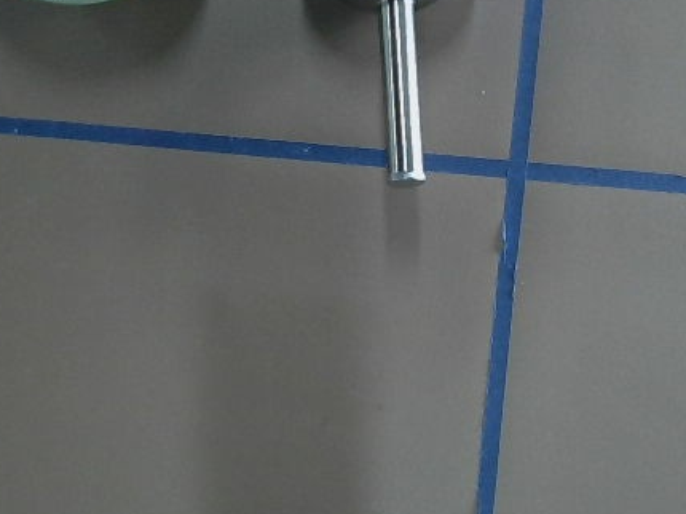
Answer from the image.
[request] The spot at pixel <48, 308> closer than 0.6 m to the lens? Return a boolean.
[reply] True
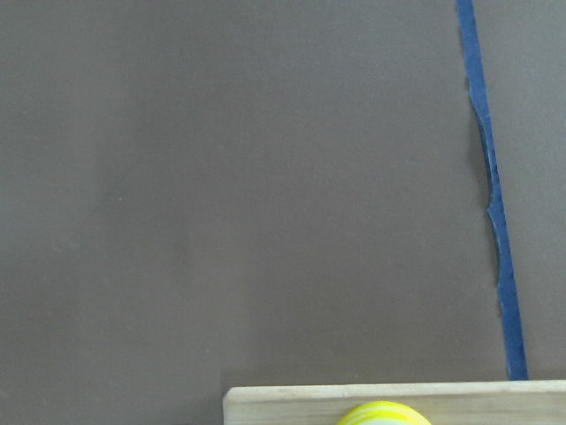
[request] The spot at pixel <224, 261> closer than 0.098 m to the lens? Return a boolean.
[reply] False
